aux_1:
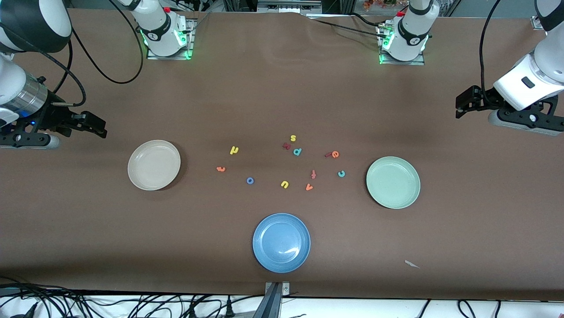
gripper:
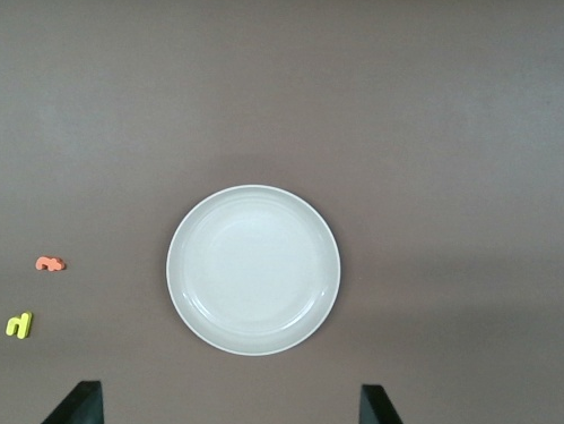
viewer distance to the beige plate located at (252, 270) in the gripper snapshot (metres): 0.516
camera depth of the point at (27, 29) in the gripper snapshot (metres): 0.494
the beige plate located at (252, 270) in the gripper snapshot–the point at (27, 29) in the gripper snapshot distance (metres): 0.377
